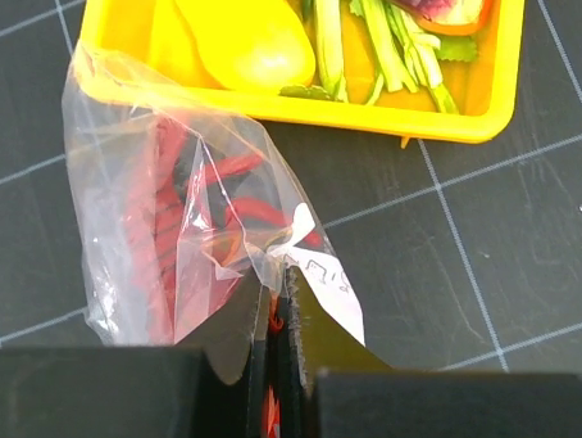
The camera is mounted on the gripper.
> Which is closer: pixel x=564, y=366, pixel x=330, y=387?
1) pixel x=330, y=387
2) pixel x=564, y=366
1)
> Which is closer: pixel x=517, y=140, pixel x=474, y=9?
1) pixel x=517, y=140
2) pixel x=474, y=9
2)
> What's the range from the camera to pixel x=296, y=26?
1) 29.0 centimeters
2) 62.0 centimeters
1)
